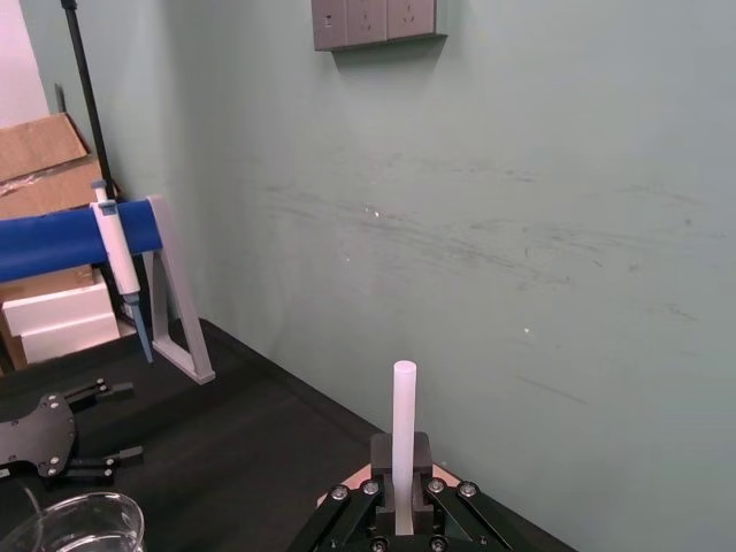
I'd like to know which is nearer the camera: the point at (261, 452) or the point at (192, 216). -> point at (261, 452)
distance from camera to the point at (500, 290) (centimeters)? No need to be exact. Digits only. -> 73
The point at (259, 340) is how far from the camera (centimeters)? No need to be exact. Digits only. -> 137
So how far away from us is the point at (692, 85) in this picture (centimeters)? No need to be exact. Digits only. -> 49
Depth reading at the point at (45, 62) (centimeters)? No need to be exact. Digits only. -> 207
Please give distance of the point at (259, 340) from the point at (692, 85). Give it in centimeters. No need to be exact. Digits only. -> 118
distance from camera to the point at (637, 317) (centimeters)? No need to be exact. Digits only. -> 60
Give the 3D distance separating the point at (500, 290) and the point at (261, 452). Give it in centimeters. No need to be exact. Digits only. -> 43
